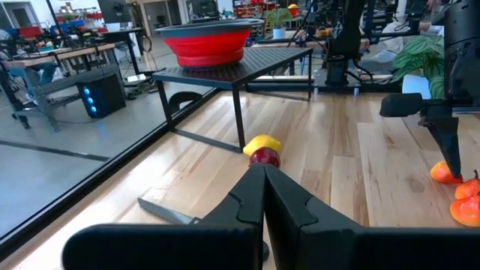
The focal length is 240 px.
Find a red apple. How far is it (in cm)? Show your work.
Location: (265, 156)
Edges: (251, 155), (279, 158)
Size in the image = √((279 − 251)² + (158 − 155)²) = 28 px
Physical size ≈ 4.3 cm
Distance from the camera = focal length × physical size ÷ size in the image = 240 × 4.3 ÷ 28 = 36.9 cm
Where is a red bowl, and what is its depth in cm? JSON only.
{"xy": [205, 44], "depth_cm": 43.7}
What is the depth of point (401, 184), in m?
0.341
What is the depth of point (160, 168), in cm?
43.8
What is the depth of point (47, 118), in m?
3.183
